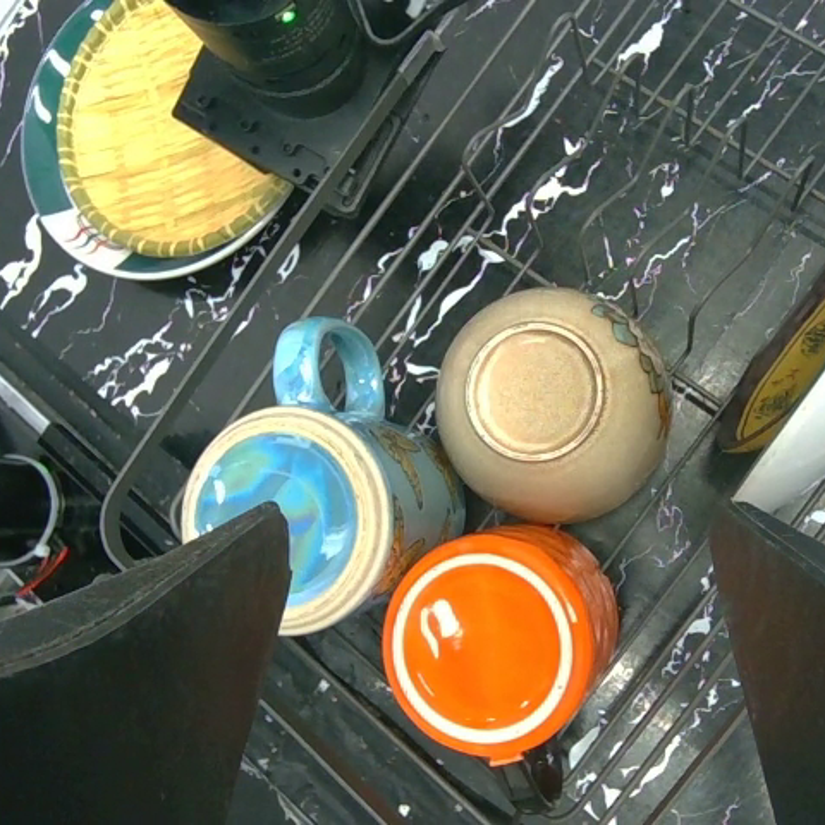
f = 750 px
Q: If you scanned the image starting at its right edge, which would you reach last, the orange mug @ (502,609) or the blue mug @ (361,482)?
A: The blue mug.
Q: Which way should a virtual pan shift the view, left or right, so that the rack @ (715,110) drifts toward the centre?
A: Right.
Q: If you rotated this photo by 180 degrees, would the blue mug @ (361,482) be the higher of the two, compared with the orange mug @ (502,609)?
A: No.
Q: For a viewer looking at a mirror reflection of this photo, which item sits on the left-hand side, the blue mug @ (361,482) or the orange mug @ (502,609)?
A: The orange mug.
